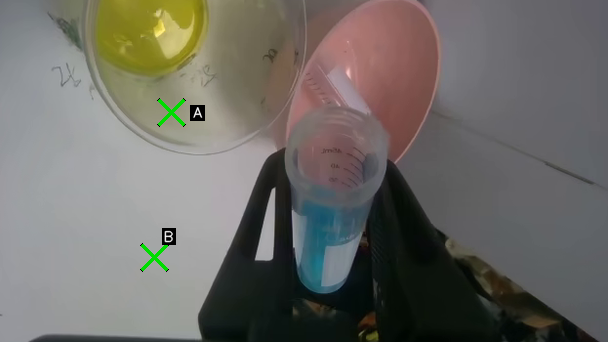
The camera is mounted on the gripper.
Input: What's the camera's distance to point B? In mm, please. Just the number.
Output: 273
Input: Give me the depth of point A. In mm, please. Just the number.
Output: 220
